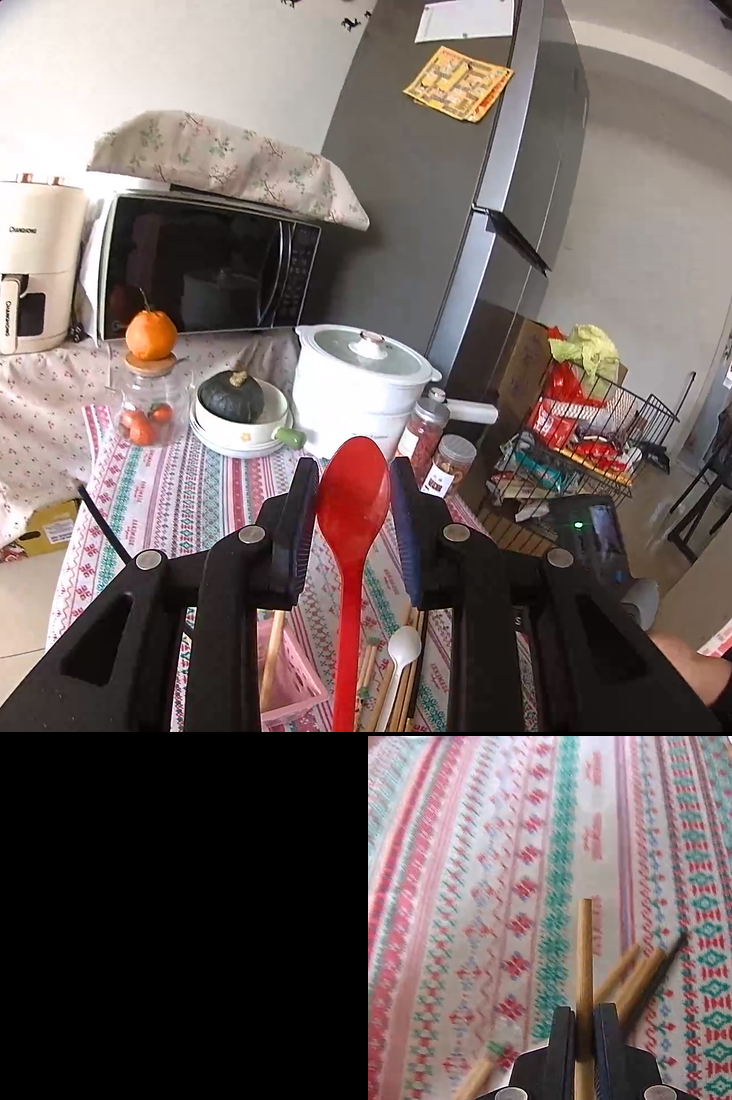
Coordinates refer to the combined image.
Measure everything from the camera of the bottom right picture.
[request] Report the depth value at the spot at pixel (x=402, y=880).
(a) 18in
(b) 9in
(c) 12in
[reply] c
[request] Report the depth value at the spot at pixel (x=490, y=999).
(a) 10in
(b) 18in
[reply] a
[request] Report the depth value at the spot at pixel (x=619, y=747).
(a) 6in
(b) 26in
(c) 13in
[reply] c
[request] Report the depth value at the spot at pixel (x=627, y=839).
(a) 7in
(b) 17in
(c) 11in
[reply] c
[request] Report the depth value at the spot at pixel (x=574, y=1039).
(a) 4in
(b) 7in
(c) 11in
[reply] a
